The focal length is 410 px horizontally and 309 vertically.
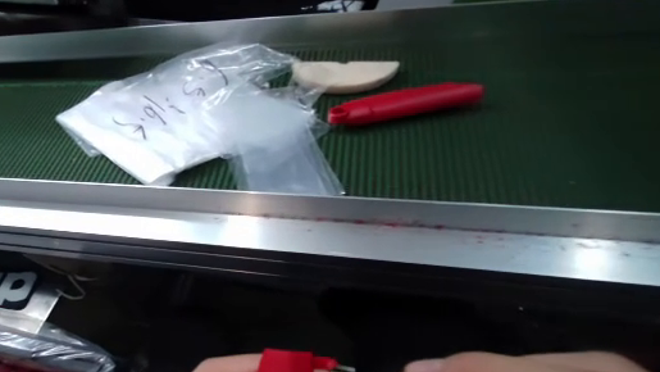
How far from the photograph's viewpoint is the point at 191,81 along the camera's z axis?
16.48 inches

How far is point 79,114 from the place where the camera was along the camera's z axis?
0.389 m

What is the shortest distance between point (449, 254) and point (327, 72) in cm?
26.0

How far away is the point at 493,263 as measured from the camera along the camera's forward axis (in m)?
0.305

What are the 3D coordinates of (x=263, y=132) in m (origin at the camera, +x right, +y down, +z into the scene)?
(-0.063, -0.066, 0.388)

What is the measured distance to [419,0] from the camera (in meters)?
0.675

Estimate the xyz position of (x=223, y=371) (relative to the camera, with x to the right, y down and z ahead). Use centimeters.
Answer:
(-3.6, 8.9, 13.5)

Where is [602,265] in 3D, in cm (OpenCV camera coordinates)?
(15.9, 6.8, 31.3)

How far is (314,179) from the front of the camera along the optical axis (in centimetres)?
35.8

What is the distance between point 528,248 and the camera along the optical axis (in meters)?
0.318

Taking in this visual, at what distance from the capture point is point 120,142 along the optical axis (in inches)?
14.28

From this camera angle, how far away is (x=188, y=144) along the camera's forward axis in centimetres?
36.6

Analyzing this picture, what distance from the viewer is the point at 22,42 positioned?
0.531 meters
